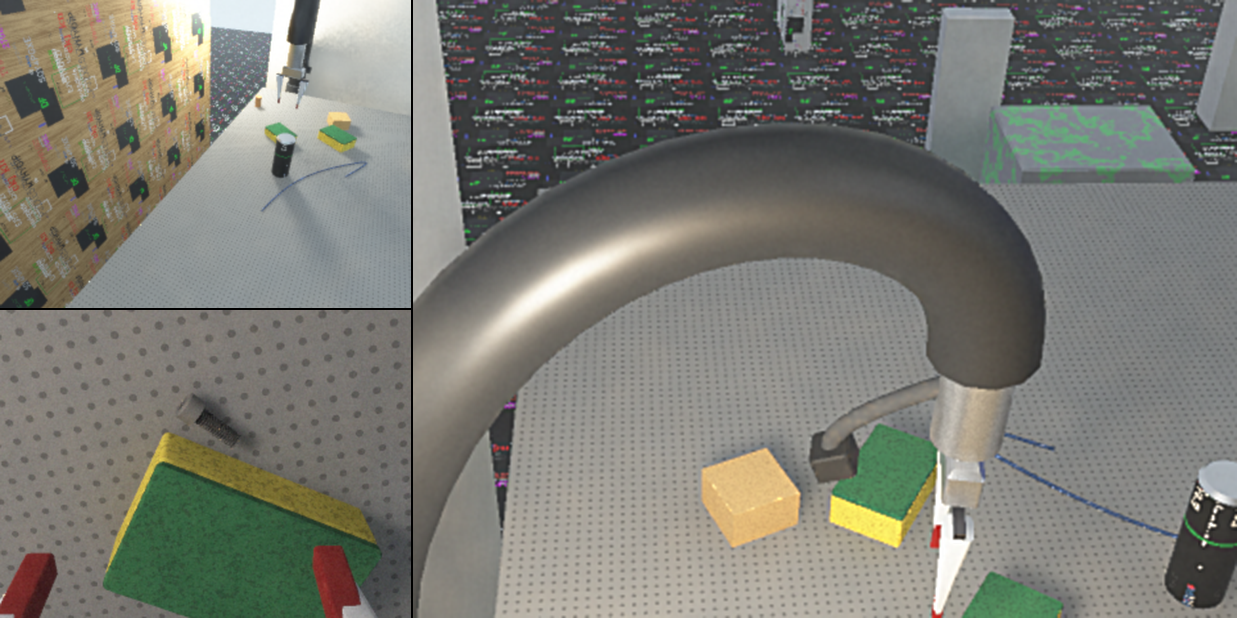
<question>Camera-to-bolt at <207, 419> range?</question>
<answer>Approximately 207mm.</answer>
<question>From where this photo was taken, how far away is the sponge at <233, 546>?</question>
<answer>Approximately 208mm.</answer>
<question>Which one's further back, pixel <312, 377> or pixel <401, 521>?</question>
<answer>Pixel <401, 521>.</answer>
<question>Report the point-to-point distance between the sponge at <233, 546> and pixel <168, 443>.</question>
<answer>Approximately 51mm.</answer>
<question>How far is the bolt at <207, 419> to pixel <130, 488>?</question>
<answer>Approximately 55mm.</answer>
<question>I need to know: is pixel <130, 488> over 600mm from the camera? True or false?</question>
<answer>False.</answer>
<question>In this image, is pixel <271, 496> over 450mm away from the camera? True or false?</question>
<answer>False.</answer>
